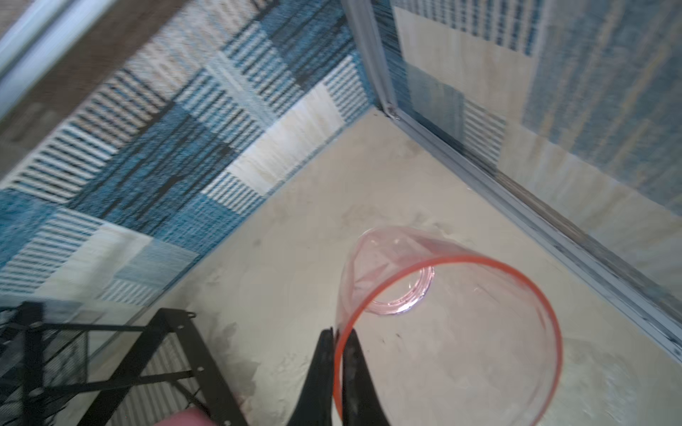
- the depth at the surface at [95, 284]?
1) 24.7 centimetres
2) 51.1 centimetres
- 2
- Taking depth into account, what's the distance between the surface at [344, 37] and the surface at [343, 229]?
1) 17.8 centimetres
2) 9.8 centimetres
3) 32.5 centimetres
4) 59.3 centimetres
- 3
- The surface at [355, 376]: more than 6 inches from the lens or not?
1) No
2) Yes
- 1
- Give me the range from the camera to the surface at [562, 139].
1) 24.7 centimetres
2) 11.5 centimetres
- 1
